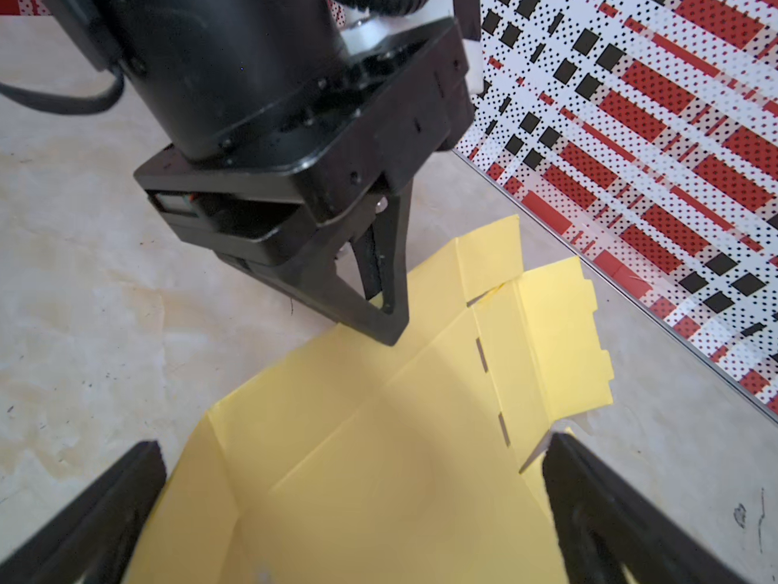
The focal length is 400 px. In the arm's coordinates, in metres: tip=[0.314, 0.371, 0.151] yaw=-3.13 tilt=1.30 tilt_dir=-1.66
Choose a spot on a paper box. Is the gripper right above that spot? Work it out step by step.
Paper box: at (414, 437)
Where the gripper would land: (244, 577)
Offset right in the image ~ 0.058 m
Offset up in the image ~ 0.039 m
Image right, in the arm's axes = (cos(yaw), sin(yaw)) = (cos(-3.13), sin(-3.13)) = (-1.000, -0.012)
Image up, in the arm's axes = (-sin(yaw), cos(yaw)) = (0.012, -1.000)
Move = offset right * image right + offset up * image up = 0.058 * (-1.000, -0.012) + 0.039 * (0.012, -1.000) = (-0.058, -0.040) m
Goal = tip + move = (0.314, 0.371) + (-0.058, -0.040) = (0.256, 0.331) m
Distance to move = sqrt((-0.058)**2 + (-0.040)**2) = 0.070 m
Lined up (within 0.02 m)? 0.070 >= 0.02, so no
